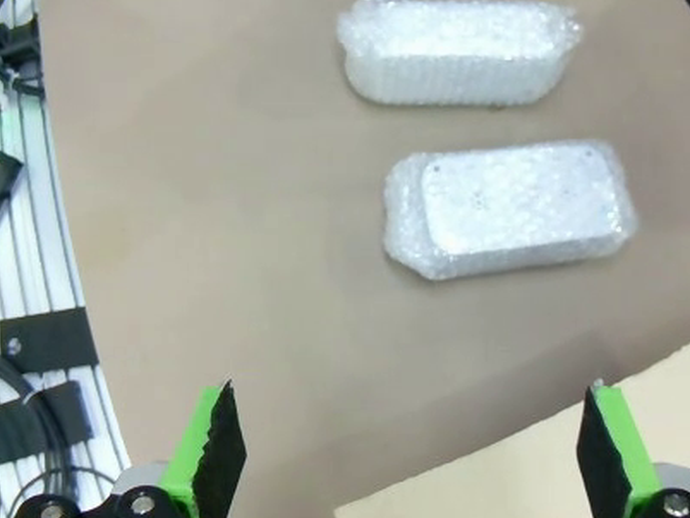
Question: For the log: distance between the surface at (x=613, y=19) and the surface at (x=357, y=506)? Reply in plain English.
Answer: They're about 46.7 centimetres apart.

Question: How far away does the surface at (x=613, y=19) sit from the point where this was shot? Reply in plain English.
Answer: Close to 50.2 centimetres.

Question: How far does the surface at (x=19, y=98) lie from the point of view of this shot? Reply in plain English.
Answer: 66.9 centimetres, roughly.

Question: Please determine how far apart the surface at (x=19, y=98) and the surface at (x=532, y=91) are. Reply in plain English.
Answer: Best guess: 58.8 centimetres.

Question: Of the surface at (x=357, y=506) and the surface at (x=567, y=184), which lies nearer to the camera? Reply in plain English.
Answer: The surface at (x=357, y=506) is closer.

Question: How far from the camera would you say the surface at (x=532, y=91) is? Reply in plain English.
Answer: Its depth is about 45.0 centimetres.

